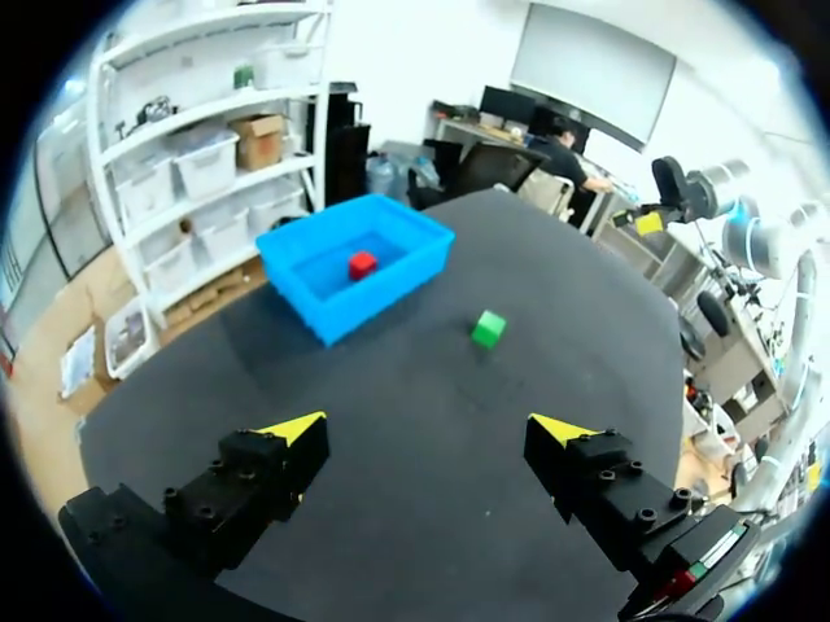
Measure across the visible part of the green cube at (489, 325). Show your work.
Physical size ≈ 4.6 cm
Endpoints: (480, 346), (496, 313)
Size in the image = √((496 - 480)² + (346 - 313)²) = 37 px
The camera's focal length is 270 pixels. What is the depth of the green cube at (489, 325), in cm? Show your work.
Depth = focal length · physical size / size in the image = 270 · 4.6 / 37 = 33.6 cm
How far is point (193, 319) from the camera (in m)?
1.037
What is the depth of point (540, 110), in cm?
204.4
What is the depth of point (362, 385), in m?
0.276
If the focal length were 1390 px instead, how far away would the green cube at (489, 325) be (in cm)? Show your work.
Depth = focal length · physical size / size in the image = 1390 · 4.6 / 37 = 172.8 cm
